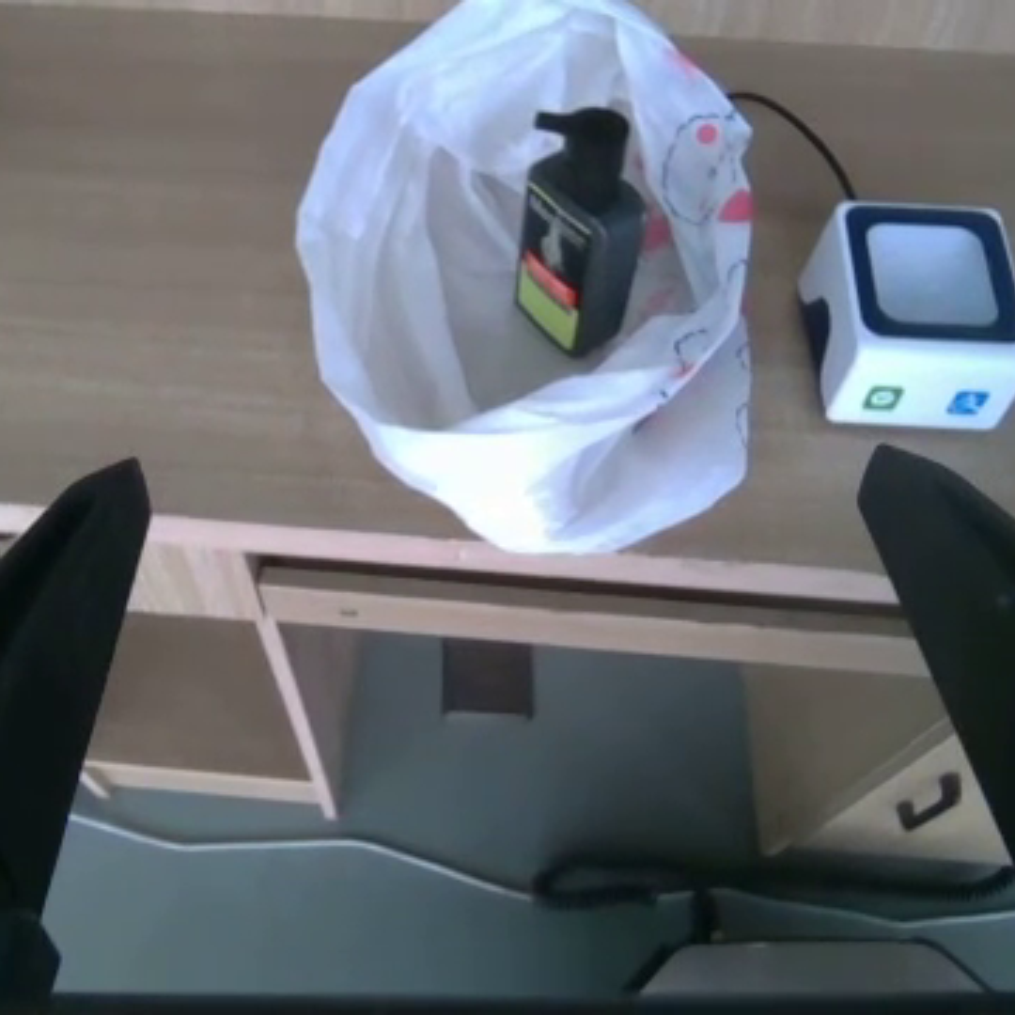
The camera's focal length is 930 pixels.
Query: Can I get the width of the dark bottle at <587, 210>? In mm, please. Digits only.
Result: 67
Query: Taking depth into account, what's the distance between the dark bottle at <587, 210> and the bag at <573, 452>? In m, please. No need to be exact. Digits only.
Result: 0.13
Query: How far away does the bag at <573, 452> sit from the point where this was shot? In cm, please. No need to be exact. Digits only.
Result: 42
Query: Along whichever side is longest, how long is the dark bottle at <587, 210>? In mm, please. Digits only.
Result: 132
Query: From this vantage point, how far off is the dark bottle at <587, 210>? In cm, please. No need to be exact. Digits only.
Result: 46
